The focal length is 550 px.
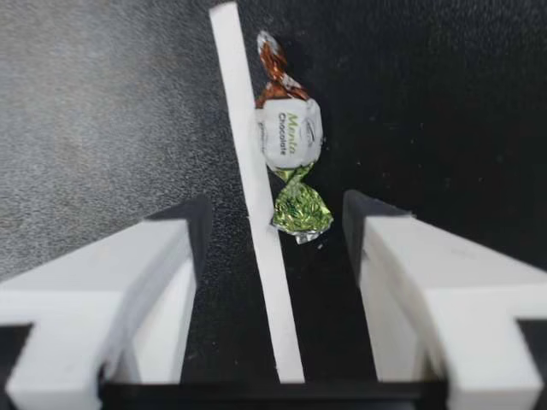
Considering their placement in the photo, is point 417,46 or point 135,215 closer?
point 417,46

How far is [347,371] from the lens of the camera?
0.186 m

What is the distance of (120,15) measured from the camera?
17.7 centimetres

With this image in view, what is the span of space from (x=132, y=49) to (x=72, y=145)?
0.039 metres

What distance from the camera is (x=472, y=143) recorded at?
0.168 m

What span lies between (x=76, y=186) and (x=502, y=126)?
141mm

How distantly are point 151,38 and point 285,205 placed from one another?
2.74 inches

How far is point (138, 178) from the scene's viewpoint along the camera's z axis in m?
0.185

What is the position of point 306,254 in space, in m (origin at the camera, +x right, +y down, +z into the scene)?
(0.012, 0.014, 0.181)

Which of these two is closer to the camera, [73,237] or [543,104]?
[543,104]

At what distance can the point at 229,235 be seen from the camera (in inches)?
7.24

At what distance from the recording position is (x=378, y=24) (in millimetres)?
166

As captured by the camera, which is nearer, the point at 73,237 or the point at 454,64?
the point at 454,64

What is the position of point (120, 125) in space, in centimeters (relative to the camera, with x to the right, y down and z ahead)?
(-5.0, -2.9, 18.3)

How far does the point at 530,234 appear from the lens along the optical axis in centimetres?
17.0

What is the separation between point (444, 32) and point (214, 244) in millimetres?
99

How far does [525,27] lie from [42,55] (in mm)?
154

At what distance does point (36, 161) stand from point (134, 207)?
0.038 m

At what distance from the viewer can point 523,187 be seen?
168 mm

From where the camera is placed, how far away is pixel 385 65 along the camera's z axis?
16.7 cm

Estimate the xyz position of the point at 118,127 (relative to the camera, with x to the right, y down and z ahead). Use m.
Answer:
(-0.051, -0.029, 0.183)
